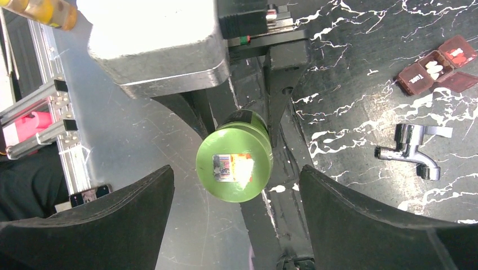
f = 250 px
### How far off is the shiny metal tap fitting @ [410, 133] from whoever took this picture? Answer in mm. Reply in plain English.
The camera depth at the shiny metal tap fitting @ [410, 133] is 345 mm.

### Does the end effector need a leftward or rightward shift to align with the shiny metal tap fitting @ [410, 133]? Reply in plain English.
The shiny metal tap fitting @ [410, 133] lies to the gripper's right.

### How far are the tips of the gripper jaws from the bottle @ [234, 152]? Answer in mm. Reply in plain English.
The distance separating the bottle @ [234, 152] from the fingertips is 12 mm.

